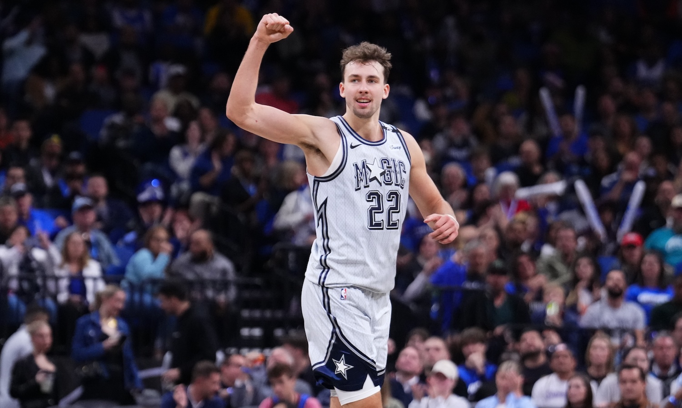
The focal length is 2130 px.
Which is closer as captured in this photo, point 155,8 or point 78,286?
point 78,286

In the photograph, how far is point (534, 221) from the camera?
24078mm

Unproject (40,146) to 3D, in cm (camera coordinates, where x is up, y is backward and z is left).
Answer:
(71, -2602, 368)

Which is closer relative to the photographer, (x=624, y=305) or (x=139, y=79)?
(x=624, y=305)

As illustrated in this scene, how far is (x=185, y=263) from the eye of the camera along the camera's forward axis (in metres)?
21.5

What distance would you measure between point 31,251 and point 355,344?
34.6 feet

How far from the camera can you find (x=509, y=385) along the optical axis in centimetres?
1725

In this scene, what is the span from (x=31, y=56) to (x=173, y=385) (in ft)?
33.3

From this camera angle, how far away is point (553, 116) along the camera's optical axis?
30.9 metres

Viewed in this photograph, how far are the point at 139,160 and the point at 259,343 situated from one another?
490cm

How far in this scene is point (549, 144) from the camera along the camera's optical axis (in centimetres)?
2914

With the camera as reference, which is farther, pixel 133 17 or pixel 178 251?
pixel 133 17

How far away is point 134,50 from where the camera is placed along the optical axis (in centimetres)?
2958

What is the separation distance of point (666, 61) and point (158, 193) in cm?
1333

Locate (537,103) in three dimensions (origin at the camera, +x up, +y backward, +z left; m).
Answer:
(1.49, -31.62, -2.92)

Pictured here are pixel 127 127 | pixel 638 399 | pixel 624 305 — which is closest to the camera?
pixel 638 399

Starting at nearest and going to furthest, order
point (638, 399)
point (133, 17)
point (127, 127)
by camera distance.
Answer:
point (638, 399) → point (127, 127) → point (133, 17)

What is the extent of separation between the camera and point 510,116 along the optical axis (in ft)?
97.1

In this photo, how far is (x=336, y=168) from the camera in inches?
413

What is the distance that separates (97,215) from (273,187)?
6.55ft

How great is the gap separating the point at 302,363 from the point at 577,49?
655 inches

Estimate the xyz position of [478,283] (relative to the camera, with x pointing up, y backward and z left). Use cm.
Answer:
(-80, -2145, -139)

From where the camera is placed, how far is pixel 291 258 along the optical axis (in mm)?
21984
